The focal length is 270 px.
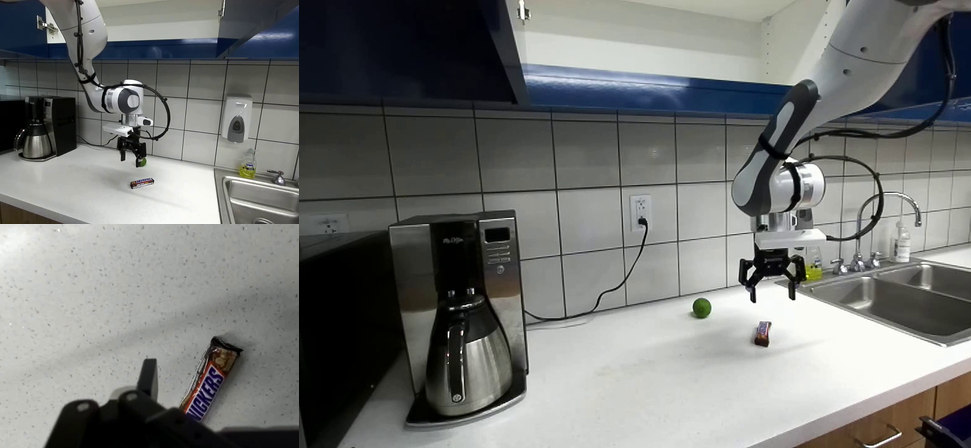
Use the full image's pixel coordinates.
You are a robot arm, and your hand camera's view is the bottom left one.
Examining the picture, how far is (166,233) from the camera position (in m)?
0.26

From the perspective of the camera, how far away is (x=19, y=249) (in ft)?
0.92

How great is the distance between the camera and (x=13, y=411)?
13.40 inches

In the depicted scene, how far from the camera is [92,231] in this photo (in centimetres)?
26.6

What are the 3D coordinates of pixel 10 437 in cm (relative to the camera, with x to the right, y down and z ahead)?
(-16.7, 12.4, 35.3)

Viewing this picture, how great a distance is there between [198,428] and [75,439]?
0.04 m

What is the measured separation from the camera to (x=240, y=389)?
0.30m

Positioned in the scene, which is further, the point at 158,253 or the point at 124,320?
the point at 124,320

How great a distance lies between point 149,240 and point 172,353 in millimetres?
116

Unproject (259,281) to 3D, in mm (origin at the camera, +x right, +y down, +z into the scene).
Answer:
(107, -54, 259)

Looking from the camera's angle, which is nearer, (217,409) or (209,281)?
(209,281)

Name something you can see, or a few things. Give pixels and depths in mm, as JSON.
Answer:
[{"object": "packet", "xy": [207, 384], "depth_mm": 275}]

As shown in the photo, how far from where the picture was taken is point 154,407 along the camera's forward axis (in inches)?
4.12

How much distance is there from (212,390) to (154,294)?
4.49 inches

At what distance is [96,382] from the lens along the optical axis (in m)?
0.32

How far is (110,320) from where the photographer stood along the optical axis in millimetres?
291

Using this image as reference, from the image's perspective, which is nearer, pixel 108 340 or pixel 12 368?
pixel 108 340

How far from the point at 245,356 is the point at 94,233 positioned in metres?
0.19
